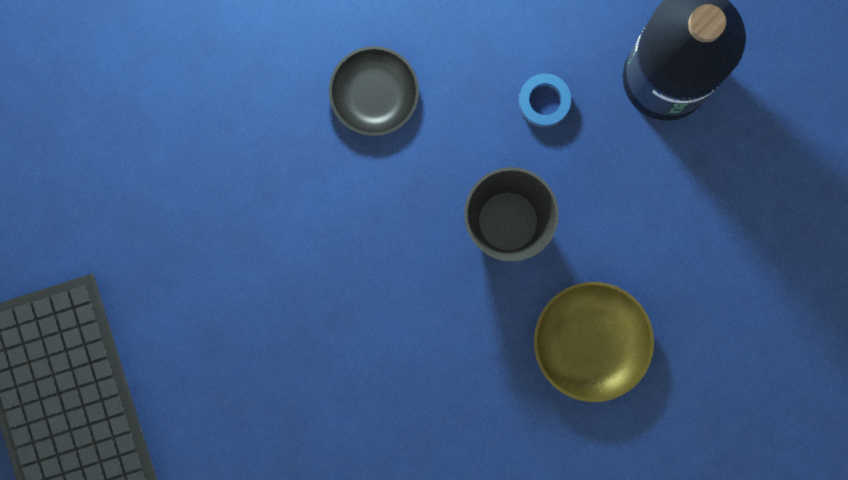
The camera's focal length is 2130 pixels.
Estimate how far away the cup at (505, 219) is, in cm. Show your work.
True span ≈ 9.1 cm
Edges: (478, 247), (544, 181)
Apparent span = √((544 - 478)² + (247 - 181)²) = 93 px
Distance = focal length × true span / apparent span = 2130 × 9.1 / 93 = 208.4 cm
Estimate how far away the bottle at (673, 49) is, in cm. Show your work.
True span ≈ 8.4 cm
Edges: (642, 31), (723, 80)
Apparent span = √((723 - 642)² + (80 - 31)²) = 95 px
Distance = focal length × true span / apparent span = 2130 × 8.4 / 95 = 188.3 cm
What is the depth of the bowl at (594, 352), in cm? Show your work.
True span ≈ 11.6 cm
Edges: (594, 282), (594, 401)
Apparent span = 401 - 282 = 119 px
Distance = focal length × true span / apparent span = 2130 × 11.6 / 119 = 207.6 cm
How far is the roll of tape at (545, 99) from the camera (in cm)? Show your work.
True span ≈ 5.2 cm
Edges: (545, 74), (545, 126)
Apparent span = 126 - 74 = 52 px
Distance = focal length × true span / apparent span = 2130 × 5.2 / 52 = 213.0 cm
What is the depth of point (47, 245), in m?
2.106
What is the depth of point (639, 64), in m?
1.966
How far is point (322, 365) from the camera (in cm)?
209.7
